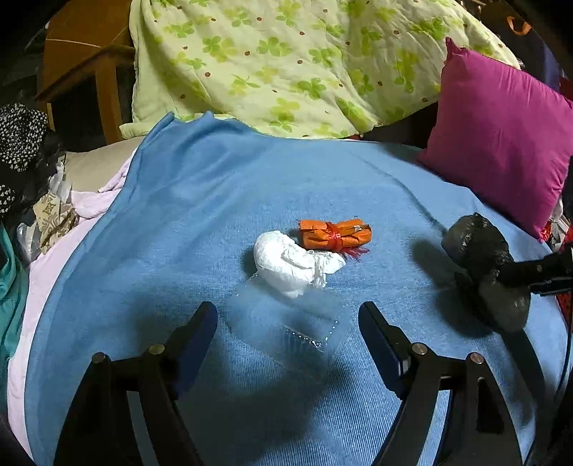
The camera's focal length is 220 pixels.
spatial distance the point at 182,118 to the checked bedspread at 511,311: Can't see any checked bedspread
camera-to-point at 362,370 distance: 13 cm
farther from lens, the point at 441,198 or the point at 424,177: The point at 424,177
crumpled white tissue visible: Yes
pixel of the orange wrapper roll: 335,235
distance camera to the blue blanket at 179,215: 26 cm
